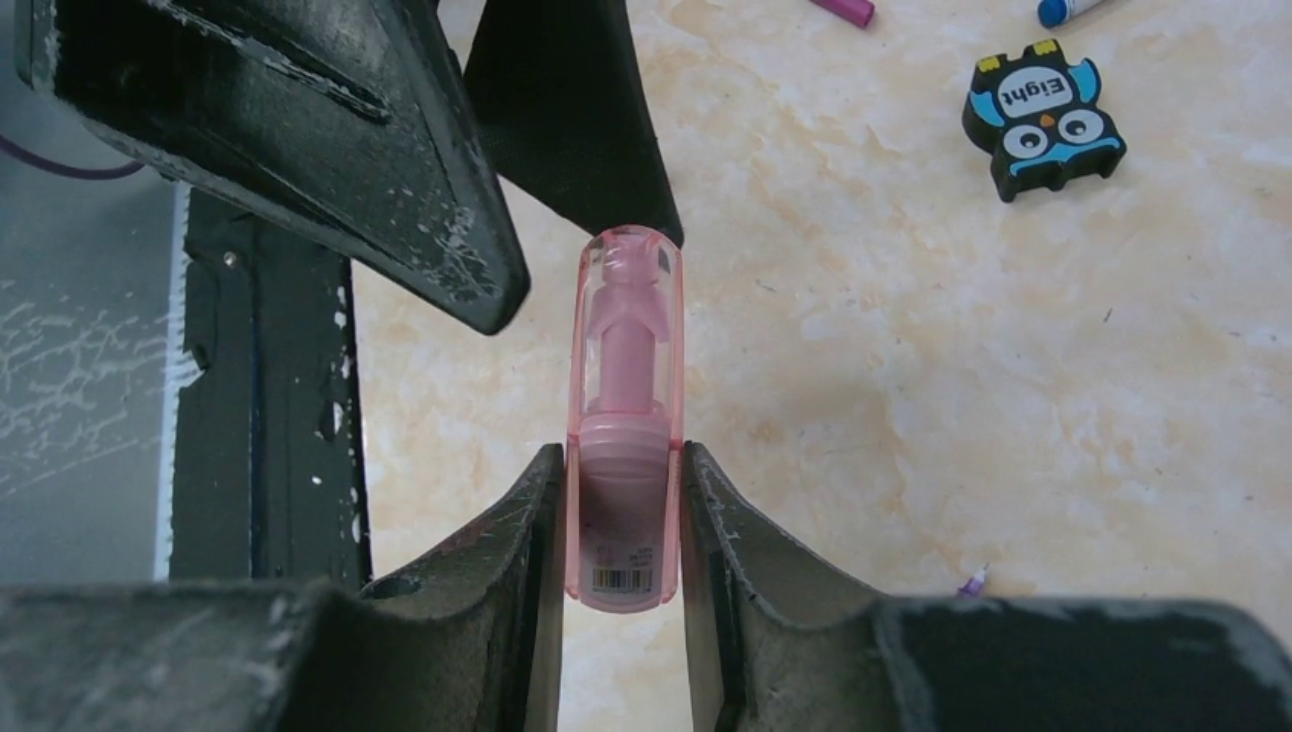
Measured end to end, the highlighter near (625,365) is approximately 0.080 m.
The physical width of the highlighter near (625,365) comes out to 0.024 m.
